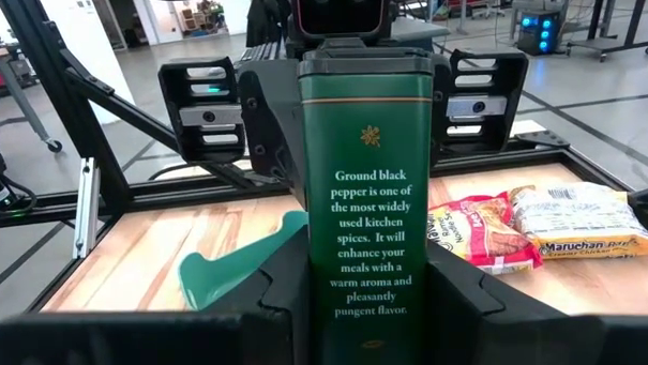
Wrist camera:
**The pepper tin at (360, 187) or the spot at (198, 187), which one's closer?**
the pepper tin at (360, 187)

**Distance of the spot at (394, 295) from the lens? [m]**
0.077 meters

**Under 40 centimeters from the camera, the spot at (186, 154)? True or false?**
true

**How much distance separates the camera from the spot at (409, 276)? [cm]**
7.7 centimeters

